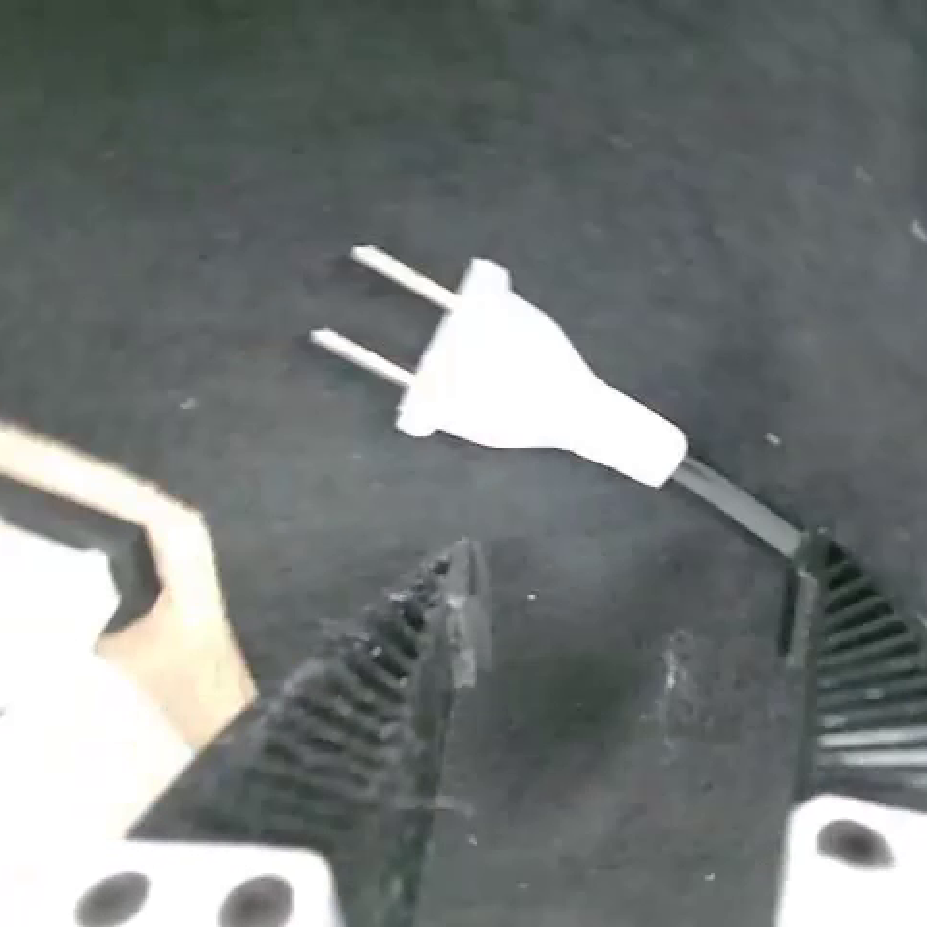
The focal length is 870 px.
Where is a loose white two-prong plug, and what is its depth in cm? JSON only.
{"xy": [522, 379], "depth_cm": 12.7}
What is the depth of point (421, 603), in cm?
11.2
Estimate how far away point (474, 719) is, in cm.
15.4
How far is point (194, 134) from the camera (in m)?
0.112
